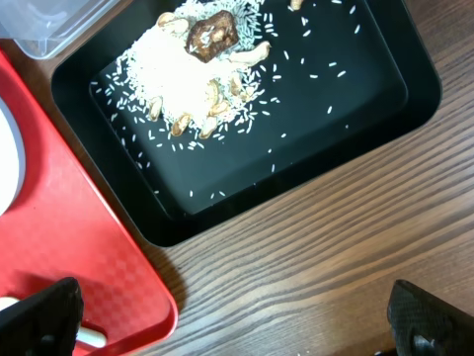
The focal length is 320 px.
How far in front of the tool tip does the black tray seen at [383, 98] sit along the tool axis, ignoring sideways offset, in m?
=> The forward offset of the black tray seen at [383, 98] from the gripper's fingertips along the gripper's axis is 0.190 m.
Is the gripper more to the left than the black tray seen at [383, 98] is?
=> yes
